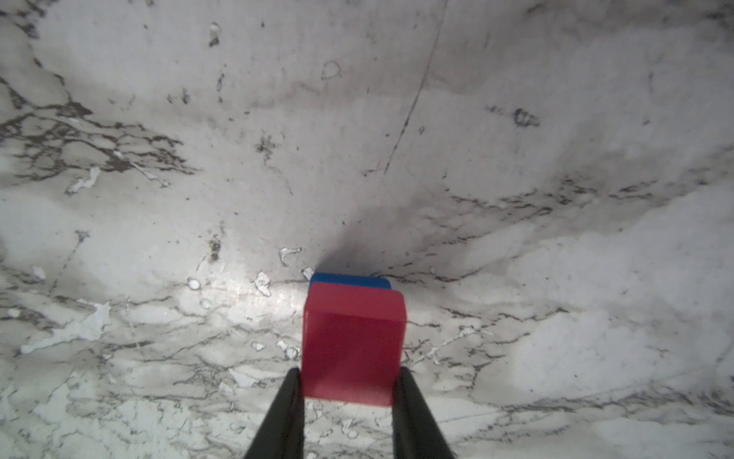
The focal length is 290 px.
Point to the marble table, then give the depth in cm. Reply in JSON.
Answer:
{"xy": [529, 197], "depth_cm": 10.4}

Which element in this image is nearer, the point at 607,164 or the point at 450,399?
the point at 607,164

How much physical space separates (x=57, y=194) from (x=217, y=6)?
0.274 ft

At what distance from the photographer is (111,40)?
3.17 inches

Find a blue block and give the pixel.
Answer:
[348, 280]

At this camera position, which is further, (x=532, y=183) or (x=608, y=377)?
(x=608, y=377)

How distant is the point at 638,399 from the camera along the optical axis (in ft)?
0.46

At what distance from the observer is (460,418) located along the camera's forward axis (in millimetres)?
139

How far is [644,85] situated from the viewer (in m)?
0.09

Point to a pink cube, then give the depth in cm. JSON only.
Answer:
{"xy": [352, 343], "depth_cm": 8.3}

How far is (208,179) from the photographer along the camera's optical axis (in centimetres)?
9.6

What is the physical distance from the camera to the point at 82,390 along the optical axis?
0.12 m

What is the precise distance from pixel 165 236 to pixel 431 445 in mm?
105

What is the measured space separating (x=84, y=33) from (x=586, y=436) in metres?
0.25

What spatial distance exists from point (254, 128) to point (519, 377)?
145 mm

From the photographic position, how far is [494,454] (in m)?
0.15

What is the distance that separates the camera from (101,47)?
0.08 meters

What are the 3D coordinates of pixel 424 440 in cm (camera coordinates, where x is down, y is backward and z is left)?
(4.4, -6.7, -1.3)

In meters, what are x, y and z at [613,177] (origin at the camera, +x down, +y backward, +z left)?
(-0.017, -0.104, -0.085)

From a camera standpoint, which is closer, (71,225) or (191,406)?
(71,225)
